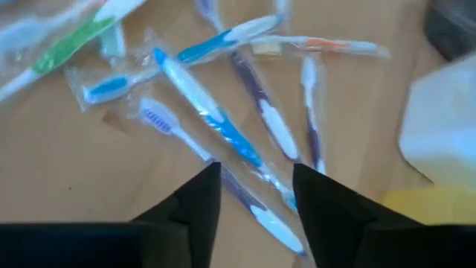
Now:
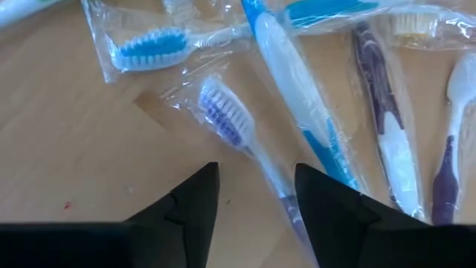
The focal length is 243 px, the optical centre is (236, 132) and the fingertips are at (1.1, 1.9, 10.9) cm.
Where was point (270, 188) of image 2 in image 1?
[195, 155]
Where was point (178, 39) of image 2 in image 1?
[122, 80]
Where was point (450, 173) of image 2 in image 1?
[311, 128]
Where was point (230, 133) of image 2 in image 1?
[162, 126]
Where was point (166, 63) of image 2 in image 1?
[117, 94]
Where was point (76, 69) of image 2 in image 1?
[64, 107]
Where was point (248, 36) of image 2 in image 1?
[161, 72]
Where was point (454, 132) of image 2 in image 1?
[308, 104]
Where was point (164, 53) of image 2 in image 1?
[115, 89]
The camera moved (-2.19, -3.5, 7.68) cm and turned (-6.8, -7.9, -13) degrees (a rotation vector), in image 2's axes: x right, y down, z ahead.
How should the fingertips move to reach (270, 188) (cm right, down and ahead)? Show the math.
In image 1: (195, 155)
Lens distortion: small
With the camera's turn undone = (195, 155) rotated by (6.8, 7.9, 13) degrees = (228, 120)
Disparity in y = 120 - 188 = -68 px
Pixels from centre = 120 - 132 = -12 px
Depth = (focal length × move down - pixels from centre × move ahead) / disparity = (243 × (-3.5) - (-12) × 7.68) / (-68) = (-850.5 - (-92.16)) / (-68) = -758.34 / (-68) = 11.2 cm
Right of the camera = (x - centre x) × depth / focal length = (270 - 236) × 11.2 / 243 = 1.6 cm
Down from the camera = (y - centre y) × depth / focal length = (188 - 132) × 11.2 / 243 = 2.6 cm
From the fingertips = (right, down, depth) - fingertips = (1.6, 2.6, 11.2) - (1.1, 1.9, 10.9) = (0.5, 0.7, 0.3) cm
Would the fingertips close on that exact spot? yes
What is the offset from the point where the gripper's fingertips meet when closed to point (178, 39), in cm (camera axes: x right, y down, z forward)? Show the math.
In image 1: (122, 80)
Lens distortion: small
With the camera's turn undone = (122, 80) rotated by (6.8, 7.9, 13) degrees = (174, 32)
Disparity in y = 32 - 39 = -7 px, too small to triangulate
Depth by eye ≈ 9.3 cm
Right of the camera = (x - centre x) × depth / focal length = (178 - 236) × 9.3 / 243 = -2.2 cm
Down from the camera = (y - centre y) × depth / focal length = (39 - 132) × 9.3 / 243 = -3.6 cm
From the fingertips = (right, down, depth) - fingertips = (-2.2, -3.6, 9.3) - (1.1, 1.9, 10.9) = (-3.3, -5.5, -1.6) cm
Would the fingertips close on that exact spot? no
